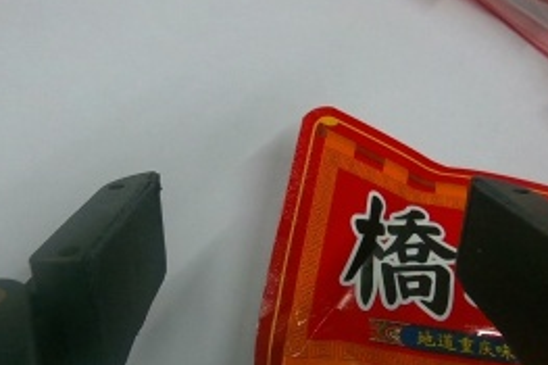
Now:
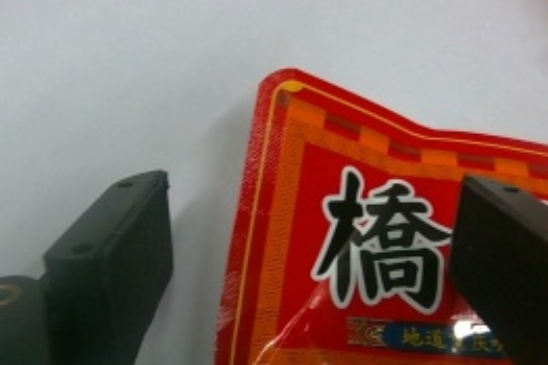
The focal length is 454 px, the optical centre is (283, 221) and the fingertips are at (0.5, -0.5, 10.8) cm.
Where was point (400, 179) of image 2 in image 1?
[417, 206]
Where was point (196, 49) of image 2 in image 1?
[245, 88]
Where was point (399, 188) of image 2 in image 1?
[415, 213]
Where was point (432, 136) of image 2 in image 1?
[445, 172]
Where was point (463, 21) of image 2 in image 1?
[473, 79]
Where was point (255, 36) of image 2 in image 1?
[295, 81]
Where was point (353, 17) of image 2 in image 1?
[378, 70]
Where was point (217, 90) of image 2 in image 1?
[260, 122]
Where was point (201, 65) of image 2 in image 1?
[248, 102]
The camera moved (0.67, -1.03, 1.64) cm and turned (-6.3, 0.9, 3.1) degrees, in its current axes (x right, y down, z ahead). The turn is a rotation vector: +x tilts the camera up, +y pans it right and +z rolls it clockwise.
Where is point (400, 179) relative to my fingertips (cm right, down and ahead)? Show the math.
In image 1: (417, 206)
Lens distortion: small
Corrected for the turn = (417, 206) rotated by (6.3, -0.9, -3.1) degrees = (408, 149)
Parallax in y = 149 - 179 = -30 px
Pixels from centre = 149 - 221 = -72 px
Depth = (focal length * move down - pixels from centre * move ahead) / parallax = (454 * (-1.03) - (-72) * 1.64) / (-30) = (-467.62 - (-118.08)) / (-30) = -349.54 / (-30) = 11.7 cm
Right of the camera = (x - centre x) * depth / focal length = (400 - 283) * 11.7 / 454 = 3.0 cm
Down from the camera = (y - centre y) * depth / focal length = (179 - 221) * 11.7 / 454 = -1.1 cm
Offset = (right, down, depth) - fingertips = (3.0, -1.1, 11.7) - (0.5, -0.5, 10.8) = (2.5, -0.6, 0.9) cm
Is that point where the fingertips would close? maybe
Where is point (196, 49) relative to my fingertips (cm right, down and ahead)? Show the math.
In image 1: (245, 88)
Lens distortion: small
Corrected for the turn = (245, 88) rotated by (6.3, -0.9, -3.1) degrees = (227, 34)
Parallax in x = 227 - 196 = 31 px
Pixels from centre = 227 - 283 = -56 px
Depth = (focal length * move right - pixels from centre * move ahead) / parallax = (454 * 0.67 - (-56) * 1.64) / 31 = (304.18 - (-91.84)) / 31 = 396.02 / 31 = 12.8 cm
Right of the camera = (x - centre x) * depth / focal length = (196 - 283) * 12.8 / 454 = -2.5 cm
Down from the camera = (y - centre y) * depth / focal length = (49 - 221) * 12.8 / 454 = -4.8 cm
Offset = (right, down, depth) - fingertips = (-2.5, -4.8, 12.8) - (0.5, -0.5, 10.8) = (-3.0, -4.3, 2.0) cm
Is that point where the fingertips would close? no
